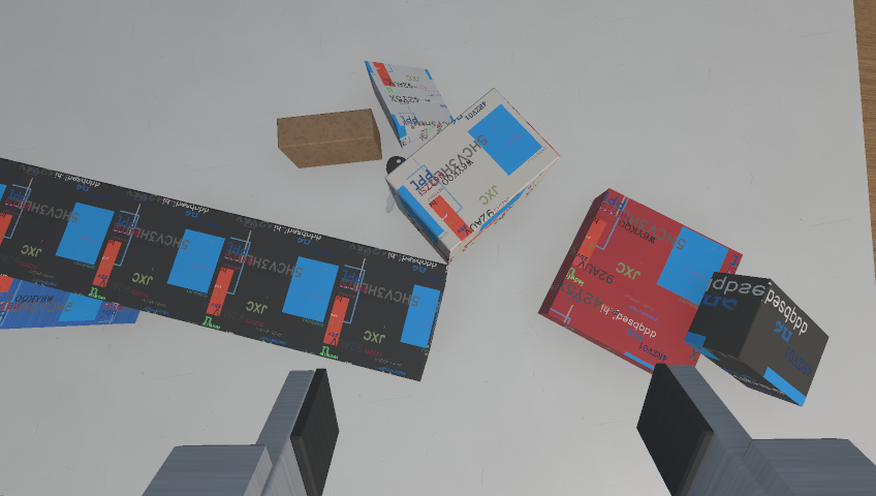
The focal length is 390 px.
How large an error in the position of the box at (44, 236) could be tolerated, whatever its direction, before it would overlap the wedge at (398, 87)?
approximately 4.0 inches

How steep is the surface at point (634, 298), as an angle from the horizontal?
approximately 0°

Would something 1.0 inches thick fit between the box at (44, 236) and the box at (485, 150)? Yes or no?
no

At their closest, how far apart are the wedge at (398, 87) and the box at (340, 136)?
approximately 0.4 inches

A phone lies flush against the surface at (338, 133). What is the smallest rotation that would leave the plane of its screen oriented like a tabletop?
approximately 0°

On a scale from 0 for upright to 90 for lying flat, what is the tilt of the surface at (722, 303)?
approximately 27°

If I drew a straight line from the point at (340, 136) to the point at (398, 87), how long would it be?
approximately 2.5 inches

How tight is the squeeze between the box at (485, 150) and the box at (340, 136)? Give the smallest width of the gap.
approximately 1.6 inches

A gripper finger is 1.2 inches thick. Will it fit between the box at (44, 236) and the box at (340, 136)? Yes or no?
yes

